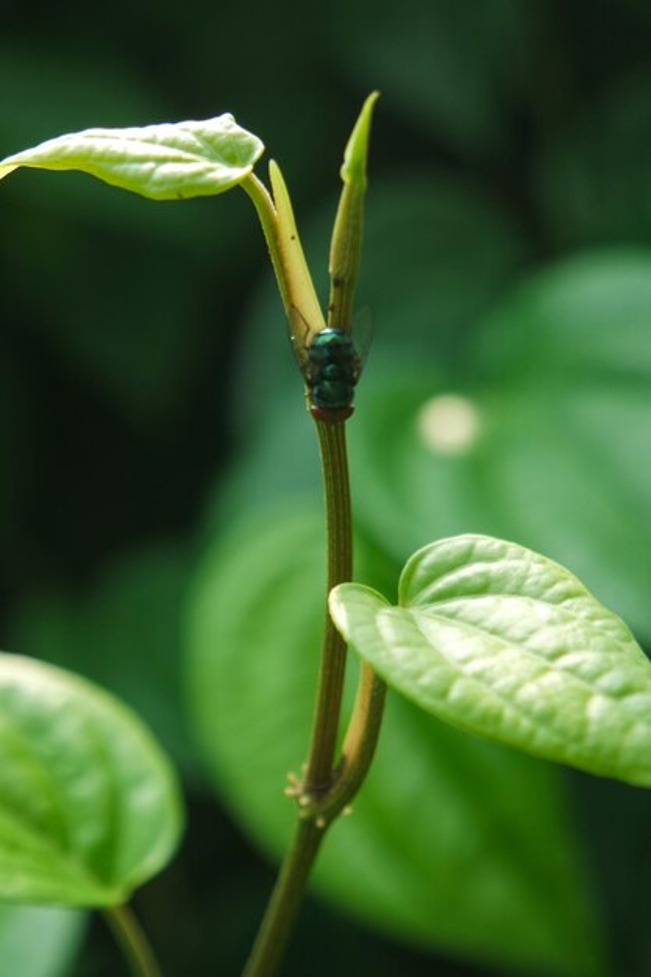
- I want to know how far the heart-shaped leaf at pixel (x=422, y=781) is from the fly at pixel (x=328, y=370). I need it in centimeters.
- 11.8 cm
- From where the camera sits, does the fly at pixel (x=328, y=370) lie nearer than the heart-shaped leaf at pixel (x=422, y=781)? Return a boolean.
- True
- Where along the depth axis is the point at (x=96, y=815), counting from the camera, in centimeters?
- 20.7 cm
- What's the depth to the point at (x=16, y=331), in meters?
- 0.390 m
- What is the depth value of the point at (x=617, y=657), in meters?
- 0.149 m
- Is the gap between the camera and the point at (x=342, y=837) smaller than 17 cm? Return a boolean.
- False
